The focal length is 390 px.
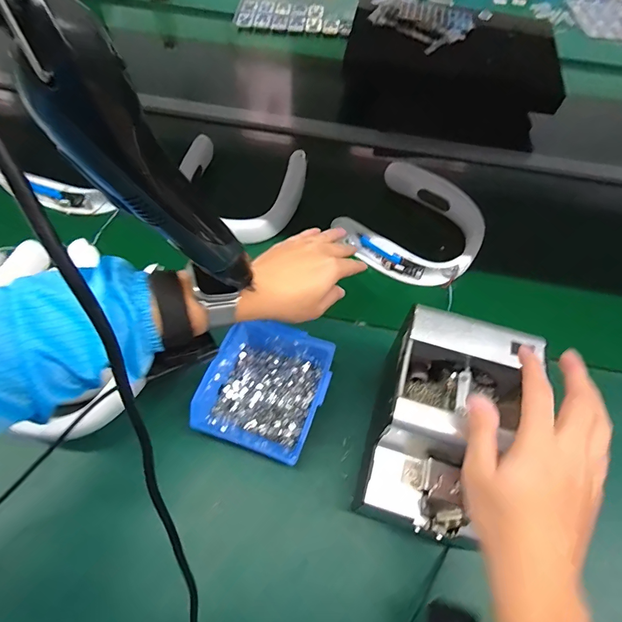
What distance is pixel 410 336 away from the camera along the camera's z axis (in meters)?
0.362

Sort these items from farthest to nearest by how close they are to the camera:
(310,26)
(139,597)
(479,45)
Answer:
1. (310,26)
2. (479,45)
3. (139,597)

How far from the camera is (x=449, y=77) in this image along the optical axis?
2.611ft

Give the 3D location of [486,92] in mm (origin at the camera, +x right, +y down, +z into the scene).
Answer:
(357, -444, 795)

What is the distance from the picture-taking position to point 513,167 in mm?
842

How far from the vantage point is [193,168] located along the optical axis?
65.3 cm

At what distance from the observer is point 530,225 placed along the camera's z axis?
2.853 feet

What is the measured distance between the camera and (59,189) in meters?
0.602

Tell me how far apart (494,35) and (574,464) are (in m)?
0.867

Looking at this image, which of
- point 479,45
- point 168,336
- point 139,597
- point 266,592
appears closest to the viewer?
point 168,336

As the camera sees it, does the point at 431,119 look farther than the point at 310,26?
No

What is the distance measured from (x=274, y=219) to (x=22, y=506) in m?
0.469

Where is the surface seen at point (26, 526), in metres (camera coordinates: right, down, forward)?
(-0.298, 0.225, 0.409)

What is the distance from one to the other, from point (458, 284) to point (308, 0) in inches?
37.94

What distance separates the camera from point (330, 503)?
418mm

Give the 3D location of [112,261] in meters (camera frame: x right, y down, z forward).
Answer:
(-0.156, -0.039, 0.308)

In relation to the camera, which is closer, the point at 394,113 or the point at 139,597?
the point at 139,597

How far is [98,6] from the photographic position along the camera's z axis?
1.044 metres

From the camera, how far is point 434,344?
14.29 inches

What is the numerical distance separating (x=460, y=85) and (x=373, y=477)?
0.793 meters

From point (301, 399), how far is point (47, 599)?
0.328 metres

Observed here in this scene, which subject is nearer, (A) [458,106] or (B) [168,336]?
(B) [168,336]

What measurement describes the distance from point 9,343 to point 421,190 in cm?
60.0
